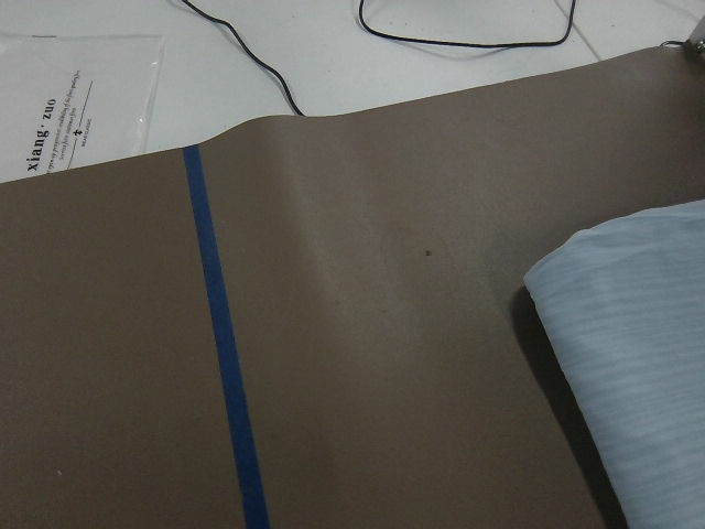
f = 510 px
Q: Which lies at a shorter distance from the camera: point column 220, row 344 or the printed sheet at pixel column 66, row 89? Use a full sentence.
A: Out of point column 220, row 344 and the printed sheet at pixel column 66, row 89, closest to the camera is point column 220, row 344.
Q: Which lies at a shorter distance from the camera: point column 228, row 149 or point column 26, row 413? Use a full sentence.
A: Out of point column 228, row 149 and point column 26, row 413, closest to the camera is point column 26, row 413.
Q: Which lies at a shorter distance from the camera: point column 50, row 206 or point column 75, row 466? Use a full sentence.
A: Out of point column 50, row 206 and point column 75, row 466, closest to the camera is point column 75, row 466.
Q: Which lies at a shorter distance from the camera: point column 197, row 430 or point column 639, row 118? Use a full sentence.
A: Out of point column 197, row 430 and point column 639, row 118, closest to the camera is point column 197, row 430.
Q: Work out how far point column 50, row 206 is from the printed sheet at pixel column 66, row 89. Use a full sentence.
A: A straight line from point column 50, row 206 to the printed sheet at pixel column 66, row 89 would be 9.8 inches long.
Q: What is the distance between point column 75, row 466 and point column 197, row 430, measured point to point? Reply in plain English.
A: Straight-line distance, point column 75, row 466 to point column 197, row 430: 2.2 inches.
